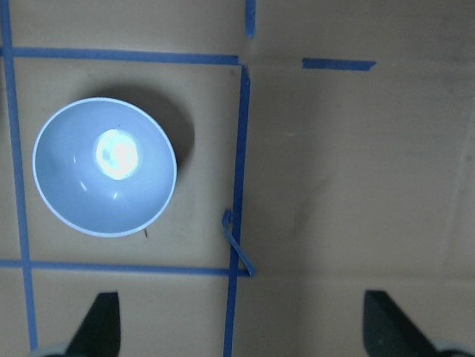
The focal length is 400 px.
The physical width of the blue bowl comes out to 13.7 cm.
